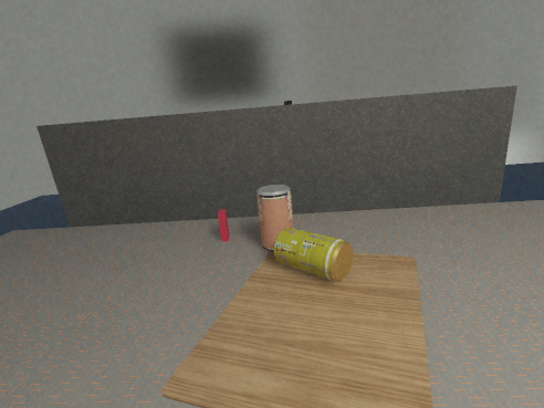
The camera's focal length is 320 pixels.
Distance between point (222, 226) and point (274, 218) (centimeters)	14.9cm
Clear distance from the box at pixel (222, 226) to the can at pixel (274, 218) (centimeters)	8.8cm
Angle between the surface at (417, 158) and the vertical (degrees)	0°
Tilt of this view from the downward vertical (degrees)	73°
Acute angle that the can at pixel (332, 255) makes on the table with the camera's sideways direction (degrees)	42°
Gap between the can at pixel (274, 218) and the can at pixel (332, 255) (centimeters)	2.2cm
